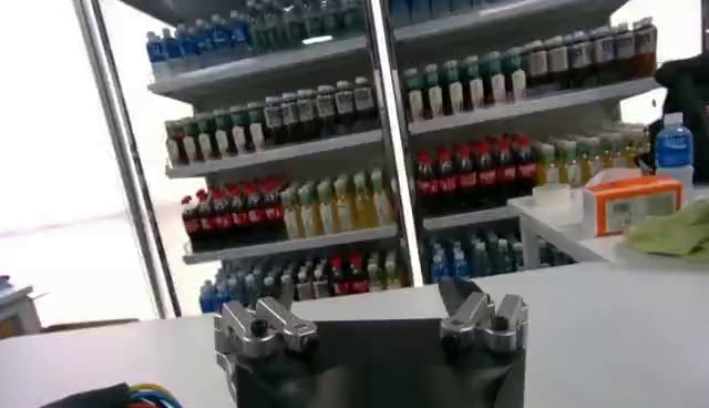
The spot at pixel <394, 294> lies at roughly 63 cm from the camera.
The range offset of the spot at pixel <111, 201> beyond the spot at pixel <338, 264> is 79 cm.
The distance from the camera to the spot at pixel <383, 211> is 139 cm.
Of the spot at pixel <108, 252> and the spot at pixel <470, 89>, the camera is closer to the spot at pixel <470, 89>.
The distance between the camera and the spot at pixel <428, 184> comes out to 135 cm.
